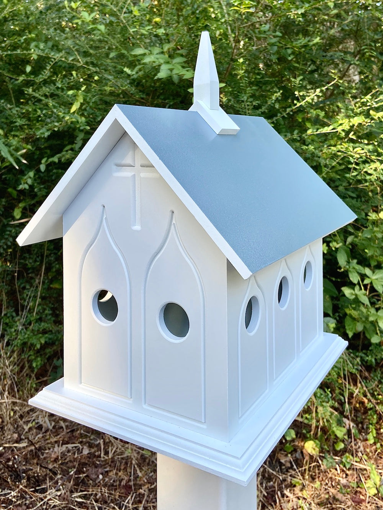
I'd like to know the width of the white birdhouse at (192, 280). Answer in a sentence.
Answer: In reality, the white birdhouse at (192, 280) is 27.6 cm wide.
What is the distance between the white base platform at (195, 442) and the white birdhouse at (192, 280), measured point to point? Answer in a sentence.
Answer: Measured in 3D, the distance from the white base platform at (195, 442) to the white birdhouse at (192, 280) is 16.6 cm.
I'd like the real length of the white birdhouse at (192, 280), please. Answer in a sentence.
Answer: Measured along its longest side, the white birdhouse at (192, 280) is about 46.5 cm.
